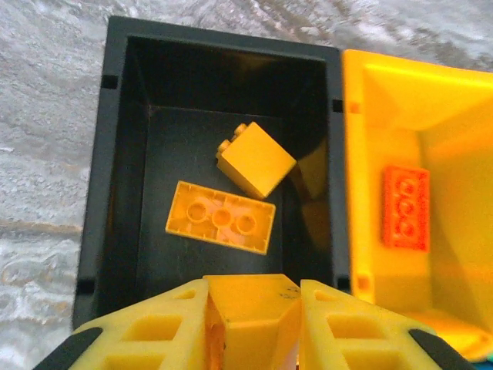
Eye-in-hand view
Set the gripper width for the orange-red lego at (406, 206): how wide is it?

around 0.035 m

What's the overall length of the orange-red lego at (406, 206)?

around 0.061 m

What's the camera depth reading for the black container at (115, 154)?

around 0.134 m

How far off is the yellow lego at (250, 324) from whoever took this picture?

around 0.069 m

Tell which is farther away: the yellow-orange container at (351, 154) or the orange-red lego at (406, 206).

the orange-red lego

